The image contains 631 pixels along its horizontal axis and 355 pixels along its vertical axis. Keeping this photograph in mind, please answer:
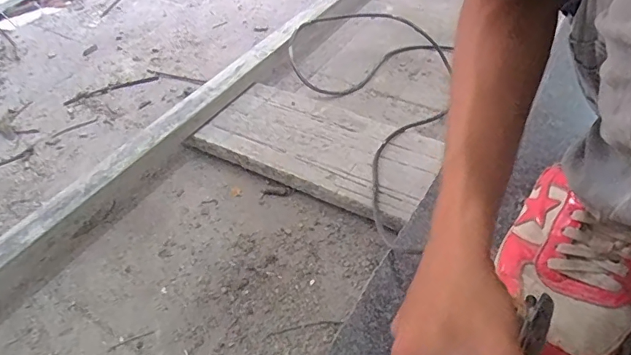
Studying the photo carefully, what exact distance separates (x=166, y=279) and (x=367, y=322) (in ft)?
0.773

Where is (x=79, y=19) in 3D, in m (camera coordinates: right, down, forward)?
(-0.512, -0.343, 0.971)

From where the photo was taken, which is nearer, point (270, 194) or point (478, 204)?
point (478, 204)

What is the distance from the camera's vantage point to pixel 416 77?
0.756 meters

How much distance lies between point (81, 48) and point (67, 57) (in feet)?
0.115

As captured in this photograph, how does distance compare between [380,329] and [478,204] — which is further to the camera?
[380,329]

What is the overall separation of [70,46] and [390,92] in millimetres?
642

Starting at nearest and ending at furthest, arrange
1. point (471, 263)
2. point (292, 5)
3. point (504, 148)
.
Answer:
point (471, 263), point (504, 148), point (292, 5)

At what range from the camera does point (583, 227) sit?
377mm

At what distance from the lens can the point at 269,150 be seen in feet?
1.941

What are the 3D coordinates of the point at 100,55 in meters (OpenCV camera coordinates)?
(-0.407, -0.231, 0.848)

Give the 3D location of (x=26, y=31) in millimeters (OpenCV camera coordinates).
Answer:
(-591, -300, 917)

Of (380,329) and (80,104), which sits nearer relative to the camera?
(380,329)

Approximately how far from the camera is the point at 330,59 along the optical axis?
0.808m

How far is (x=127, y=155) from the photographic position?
554 mm

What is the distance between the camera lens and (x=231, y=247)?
0.523 meters

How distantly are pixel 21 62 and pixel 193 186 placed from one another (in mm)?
520

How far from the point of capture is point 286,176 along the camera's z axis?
1.850 ft

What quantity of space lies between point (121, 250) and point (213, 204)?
0.119m

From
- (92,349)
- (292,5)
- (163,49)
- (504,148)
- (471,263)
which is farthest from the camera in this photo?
(292,5)

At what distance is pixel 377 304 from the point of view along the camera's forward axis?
0.410 m

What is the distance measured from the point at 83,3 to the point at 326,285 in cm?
91.7

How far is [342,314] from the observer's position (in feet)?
1.503
